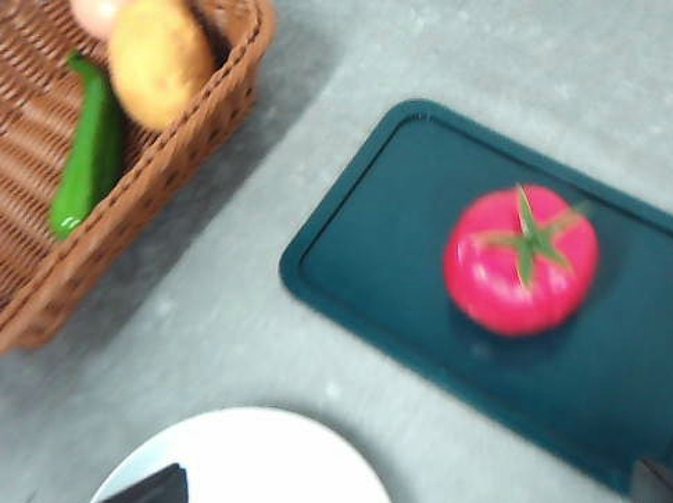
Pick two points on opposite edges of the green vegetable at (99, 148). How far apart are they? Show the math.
Actual size ~ 3.3 cm
Edge pixels: (71, 145), (124, 152)
Apparent size = sqrt((124 - 71)**2 + (152 - 145)**2) = 53 px
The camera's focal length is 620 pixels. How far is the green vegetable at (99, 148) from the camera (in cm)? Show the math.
Depth = focal length * actual size / apparent size = 620 * 3.3 / 53 = 38.6 cm
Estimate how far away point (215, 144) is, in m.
0.423
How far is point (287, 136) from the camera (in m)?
0.427
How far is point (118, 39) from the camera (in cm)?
38.2
